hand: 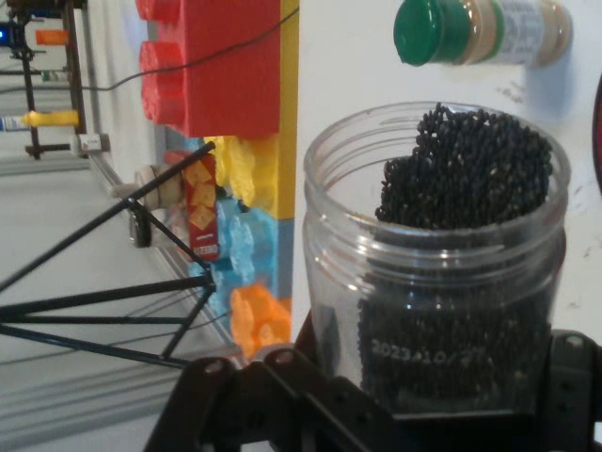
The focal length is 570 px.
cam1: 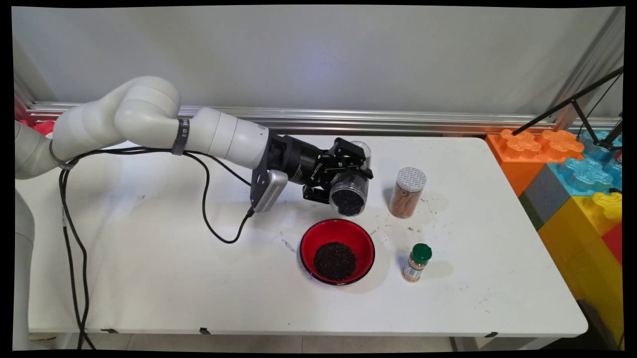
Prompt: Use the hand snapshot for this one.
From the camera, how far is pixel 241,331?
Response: approximately 106.8 cm

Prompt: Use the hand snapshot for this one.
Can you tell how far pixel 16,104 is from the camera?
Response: approximately 268.6 cm

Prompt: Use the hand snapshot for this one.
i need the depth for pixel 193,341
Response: approximately 118.9 cm

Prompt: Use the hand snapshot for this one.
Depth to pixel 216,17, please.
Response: approximately 81.3 cm

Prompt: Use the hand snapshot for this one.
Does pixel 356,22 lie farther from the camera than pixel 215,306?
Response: nope

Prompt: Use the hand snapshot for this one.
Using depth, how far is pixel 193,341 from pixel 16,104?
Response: approximately 203.2 cm

